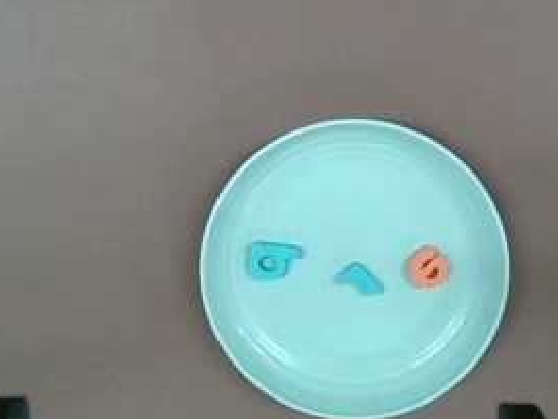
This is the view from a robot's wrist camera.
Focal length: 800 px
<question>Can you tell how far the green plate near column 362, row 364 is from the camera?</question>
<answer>21.6in</answer>
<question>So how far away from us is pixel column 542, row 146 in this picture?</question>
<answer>20.3in</answer>
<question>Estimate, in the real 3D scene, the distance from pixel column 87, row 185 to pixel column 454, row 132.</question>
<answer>9.8in</answer>
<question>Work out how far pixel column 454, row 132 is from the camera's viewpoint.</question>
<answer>20.5in</answer>
